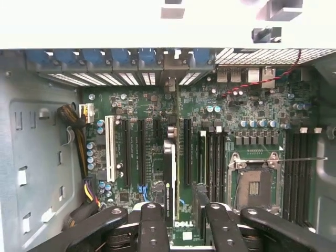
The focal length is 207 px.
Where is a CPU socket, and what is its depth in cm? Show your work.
Pixel: (255, 183)
Edge pixels: (228, 182), (280, 182)
Size in the image = 280 − 228 = 52 px
Physical size ≈ 7.7 cm
Depth = focal length × physical size ÷ size in the image = 207 × 7.7 ÷ 52 = 30.7 cm
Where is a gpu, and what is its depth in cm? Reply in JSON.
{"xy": [169, 179], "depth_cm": 20.7}
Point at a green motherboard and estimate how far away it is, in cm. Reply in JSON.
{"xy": [153, 132], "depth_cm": 28.0}
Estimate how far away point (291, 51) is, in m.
0.191
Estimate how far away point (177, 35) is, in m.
0.126
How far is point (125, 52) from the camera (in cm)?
15.1
